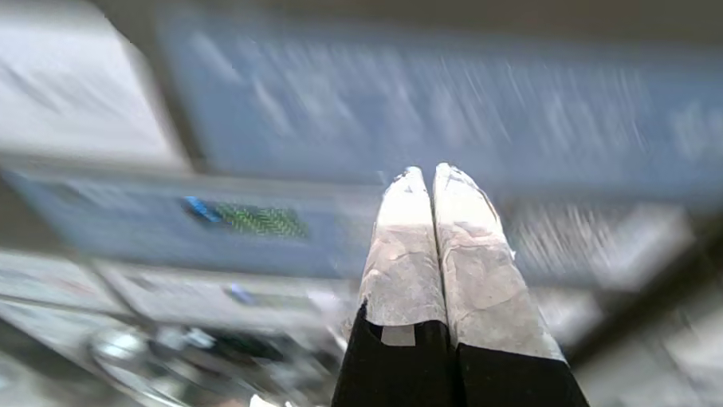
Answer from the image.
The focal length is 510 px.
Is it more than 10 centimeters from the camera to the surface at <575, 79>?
Yes.
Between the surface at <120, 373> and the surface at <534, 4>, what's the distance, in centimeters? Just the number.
75.2
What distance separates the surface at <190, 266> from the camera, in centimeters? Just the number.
38.4
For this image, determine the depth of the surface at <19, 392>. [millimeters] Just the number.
974
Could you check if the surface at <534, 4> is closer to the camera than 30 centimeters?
Yes.
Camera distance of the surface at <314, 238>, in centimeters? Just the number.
33.2
